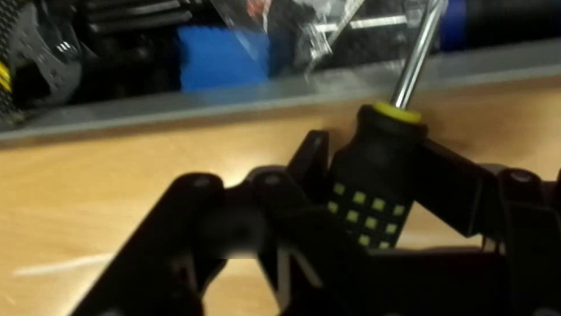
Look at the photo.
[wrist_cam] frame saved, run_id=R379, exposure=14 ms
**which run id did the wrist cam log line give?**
The run id in the log line is R379.

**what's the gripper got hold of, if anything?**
a tool's dark handle

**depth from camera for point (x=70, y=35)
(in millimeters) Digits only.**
290

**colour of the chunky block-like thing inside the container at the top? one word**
blue

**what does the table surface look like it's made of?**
light wood or wood laminate

